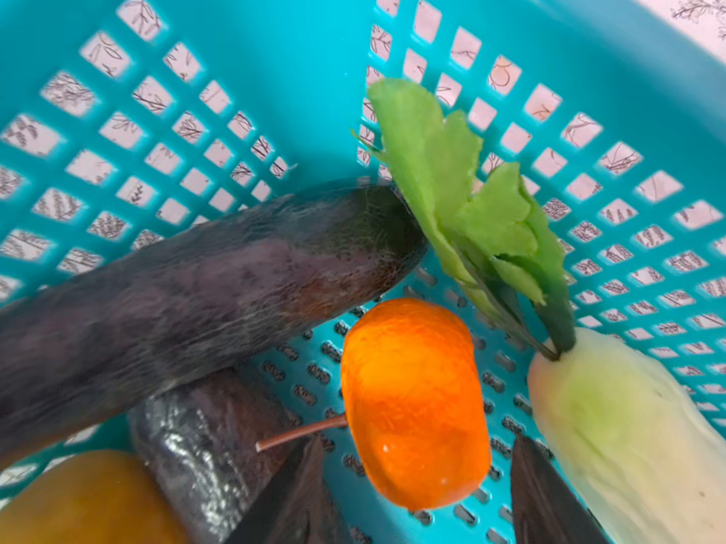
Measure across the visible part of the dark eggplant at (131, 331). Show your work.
Actual size ≈ 3.2 cm
Edge pixels: (104, 266), (157, 393)
Apparent size = √((157 − 104)² + (393 − 266)²) = 138 px
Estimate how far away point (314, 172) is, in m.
0.166
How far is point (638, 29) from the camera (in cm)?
7.5
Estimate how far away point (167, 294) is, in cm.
9.7
